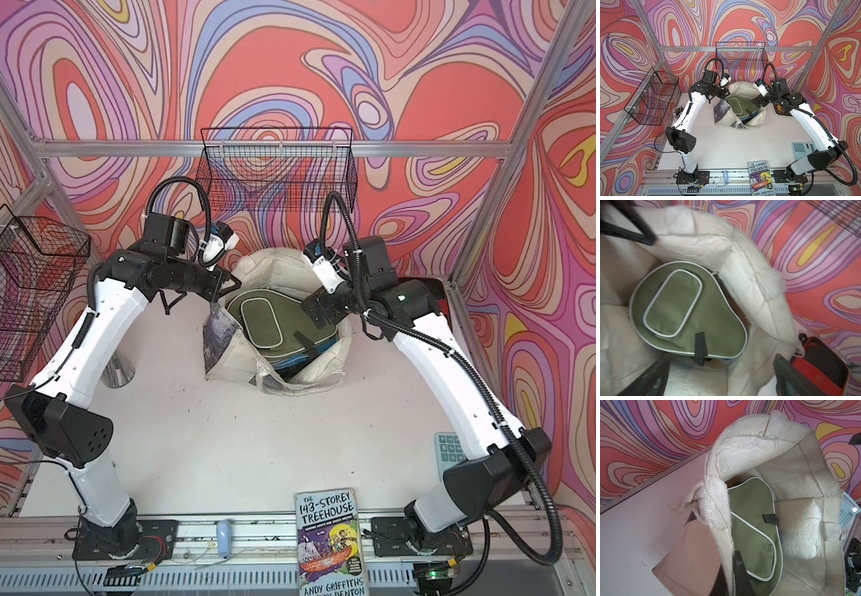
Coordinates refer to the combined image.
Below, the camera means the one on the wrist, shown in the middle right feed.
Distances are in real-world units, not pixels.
1. From pixel 620,292, how far is pixel 707,269? Don't use digits.
nineteen centimetres
2. From pixel 814,309, how far is the red case @ 820,370? Don't use digits.
twenty-one centimetres
3. From pixel 745,225, how far is pixel 752,297? Don't use digits.
thirty-eight centimetres
4. From pixel 728,326, how far is pixel 807,215? Don't use digits.
thirty-eight centimetres
5. please estimate depth for the red case @ 820,370
Don't use digits.
forty-three centimetres
6. Find the depth of pixel 707,269. Don't use digits.
twenty-seven centimetres
7. What's the depth of pixel 752,297 in this frame? Don't use digits.
twenty-one centimetres
